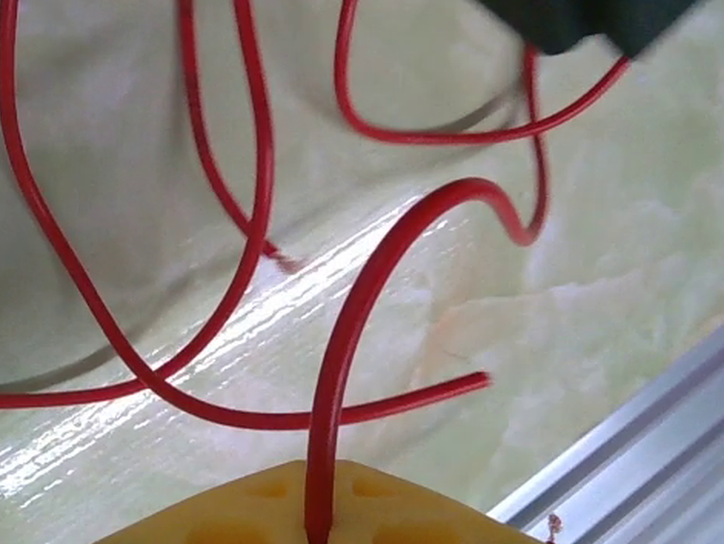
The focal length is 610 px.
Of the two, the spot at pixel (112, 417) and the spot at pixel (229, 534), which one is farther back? The spot at pixel (112, 417)
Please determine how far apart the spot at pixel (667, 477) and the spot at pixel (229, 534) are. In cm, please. ~22.4 cm
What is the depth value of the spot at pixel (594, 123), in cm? ~19.0 cm
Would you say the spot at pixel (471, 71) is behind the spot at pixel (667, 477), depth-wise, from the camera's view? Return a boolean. False
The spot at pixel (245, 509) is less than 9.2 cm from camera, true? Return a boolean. True
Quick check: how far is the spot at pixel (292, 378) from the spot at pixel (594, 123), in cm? ~11.9 cm
